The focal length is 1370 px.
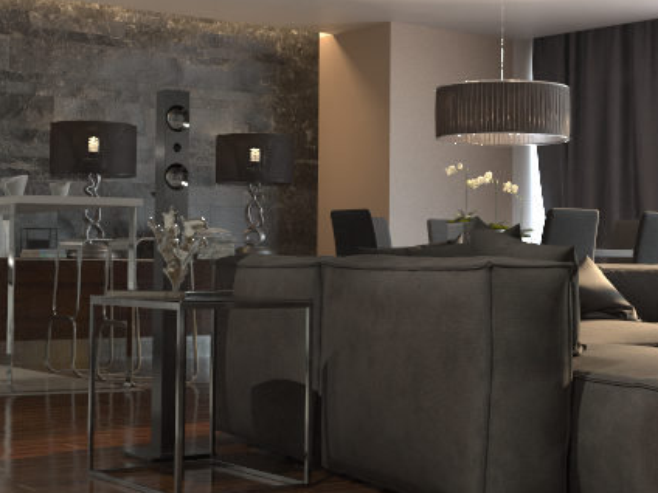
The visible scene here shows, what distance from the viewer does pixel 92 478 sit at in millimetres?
4298

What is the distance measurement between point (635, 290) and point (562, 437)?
8.16 feet

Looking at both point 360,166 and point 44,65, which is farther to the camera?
point 360,166

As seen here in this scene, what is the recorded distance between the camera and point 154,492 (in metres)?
3.98

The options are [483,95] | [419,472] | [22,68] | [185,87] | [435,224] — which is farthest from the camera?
[185,87]

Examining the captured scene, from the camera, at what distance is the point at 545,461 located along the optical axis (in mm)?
3490

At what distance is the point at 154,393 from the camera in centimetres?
477

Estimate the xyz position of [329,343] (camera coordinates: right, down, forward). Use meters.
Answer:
(0.00, 0.30, 4.26)

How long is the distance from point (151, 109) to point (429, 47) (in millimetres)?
2179

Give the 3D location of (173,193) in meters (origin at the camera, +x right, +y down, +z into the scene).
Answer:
(-0.54, -0.19, 4.76)

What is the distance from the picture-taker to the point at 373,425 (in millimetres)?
3932

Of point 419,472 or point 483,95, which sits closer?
point 419,472

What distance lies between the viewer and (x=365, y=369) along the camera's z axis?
3977 mm

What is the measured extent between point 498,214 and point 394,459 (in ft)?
23.9

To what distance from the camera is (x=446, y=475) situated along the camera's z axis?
3.59m

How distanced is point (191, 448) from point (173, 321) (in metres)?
0.46

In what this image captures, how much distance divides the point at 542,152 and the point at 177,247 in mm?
7271

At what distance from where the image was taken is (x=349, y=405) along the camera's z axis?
13.4 ft

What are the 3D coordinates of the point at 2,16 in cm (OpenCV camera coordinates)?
(-227, -161, 957)

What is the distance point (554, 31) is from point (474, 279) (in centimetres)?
744

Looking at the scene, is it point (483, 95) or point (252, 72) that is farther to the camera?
point (252, 72)

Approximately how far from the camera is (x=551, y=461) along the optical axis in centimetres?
350

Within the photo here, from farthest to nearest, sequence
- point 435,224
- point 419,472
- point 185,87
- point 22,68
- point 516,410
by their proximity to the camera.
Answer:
point 185,87, point 22,68, point 435,224, point 419,472, point 516,410
